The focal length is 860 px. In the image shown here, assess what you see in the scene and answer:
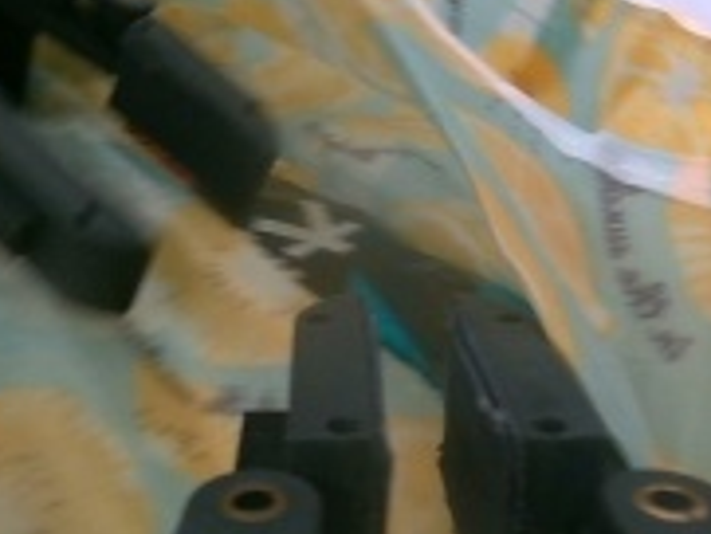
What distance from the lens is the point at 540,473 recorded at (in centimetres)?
7.5

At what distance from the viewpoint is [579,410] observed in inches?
3.13

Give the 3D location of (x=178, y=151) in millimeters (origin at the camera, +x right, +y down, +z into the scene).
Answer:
(-38, -25, 184)

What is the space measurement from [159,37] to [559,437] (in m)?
0.137

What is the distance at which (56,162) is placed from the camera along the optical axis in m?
0.148

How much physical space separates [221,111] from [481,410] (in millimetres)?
106

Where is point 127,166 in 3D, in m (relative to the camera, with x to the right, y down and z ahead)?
(-0.050, -0.022, 0.189)

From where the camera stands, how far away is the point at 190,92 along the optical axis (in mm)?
175

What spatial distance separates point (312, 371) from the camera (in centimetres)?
8.8

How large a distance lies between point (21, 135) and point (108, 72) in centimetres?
4.4

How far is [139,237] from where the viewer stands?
0.487 ft

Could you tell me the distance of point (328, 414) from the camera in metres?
0.080

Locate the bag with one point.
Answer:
(681, 198)

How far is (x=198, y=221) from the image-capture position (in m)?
0.182

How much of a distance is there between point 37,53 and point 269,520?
168 mm
